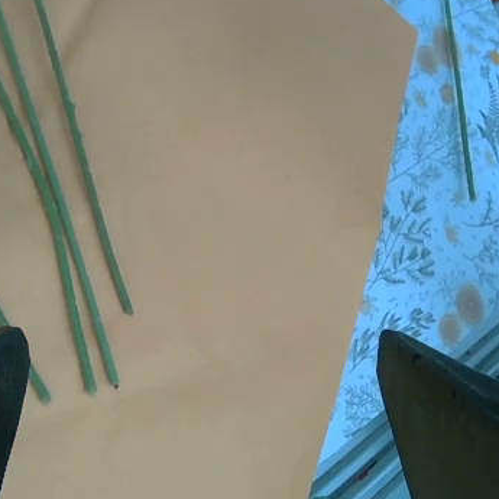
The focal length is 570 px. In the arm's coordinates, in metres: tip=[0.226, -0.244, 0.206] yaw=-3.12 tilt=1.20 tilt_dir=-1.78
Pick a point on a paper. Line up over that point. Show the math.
Paper: at (214, 211)
Where the gripper would land: (26, 383)
Gap right in the image ≈ 0.118 m
Gap up in the image ≈ 0.121 m
Image right, in the arm's axes = (cos(yaw), sin(yaw)) = (cos(-3.12), sin(-3.12)) = (-1.000, -0.022)
Image up, in the arm's axes = (-sin(yaw), cos(yaw)) = (0.022, -1.000)
Move = gap right · image right + gap up · image up = 0.118 · (-1.000, -0.022) + 0.121 · (0.022, -1.000) = (-0.115, -0.124) m
Goal = tip + move = (0.226, -0.244) + (-0.115, -0.124) = (0.111, -0.368) m
Distance to move = √((-0.115)² + (-0.124)²) = 0.169 m
Lined up before the move (within 0.02 m)? 0.169 ≥ 0.02, so no
